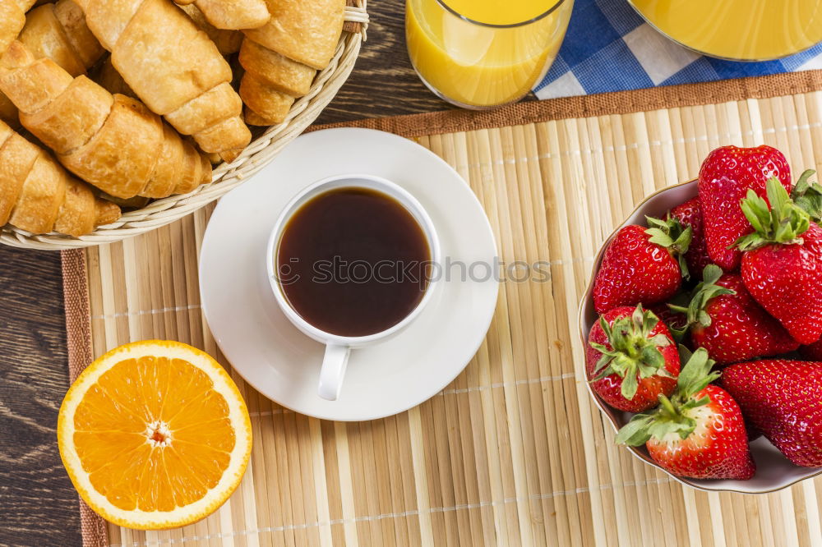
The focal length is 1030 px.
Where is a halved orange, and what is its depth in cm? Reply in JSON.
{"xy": [154, 435], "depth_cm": 48.3}
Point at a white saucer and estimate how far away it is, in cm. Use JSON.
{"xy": [301, 355], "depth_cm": 48.6}
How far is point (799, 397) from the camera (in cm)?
41.5
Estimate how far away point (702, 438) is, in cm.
41.0
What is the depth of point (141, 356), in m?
0.482
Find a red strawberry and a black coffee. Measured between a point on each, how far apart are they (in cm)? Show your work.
Red strawberry: at (694, 428), depth ~ 40.3 cm
Black coffee: at (353, 262), depth ~ 48.7 cm
Difference across the image ~ 15.4 cm
Depth difference = 48.7 - 40.3 = 8.4 cm
Distance = sqrt(difference across the image**2 + depth difference**2) = sqrt(15.4**2 + 8.4**2) = 17.5 cm
